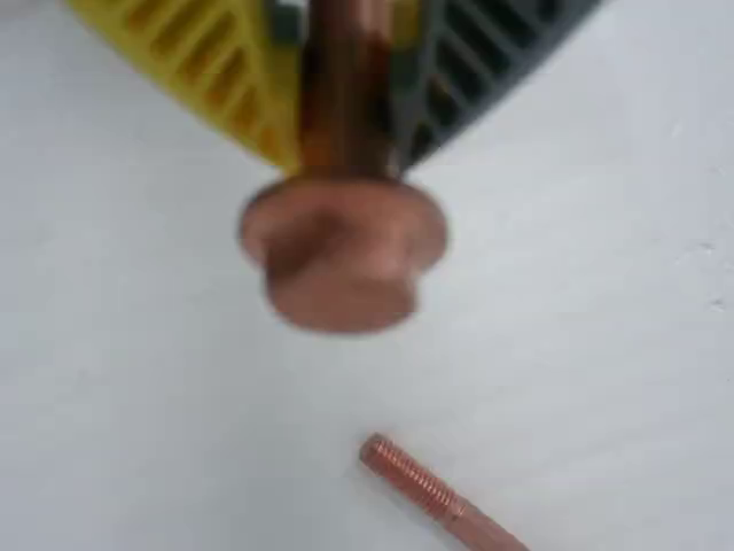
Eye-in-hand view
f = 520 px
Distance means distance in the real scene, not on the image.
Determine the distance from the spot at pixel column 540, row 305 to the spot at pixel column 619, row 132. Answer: ~0.097 m
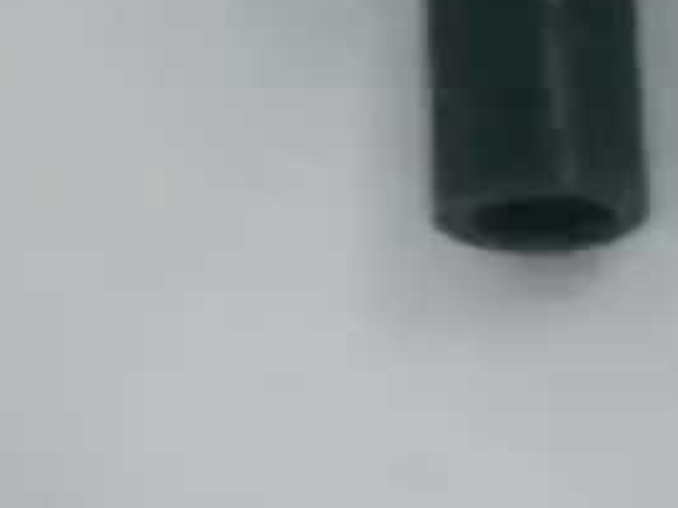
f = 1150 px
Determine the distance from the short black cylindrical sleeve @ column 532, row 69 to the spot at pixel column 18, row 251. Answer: ~0.101 m
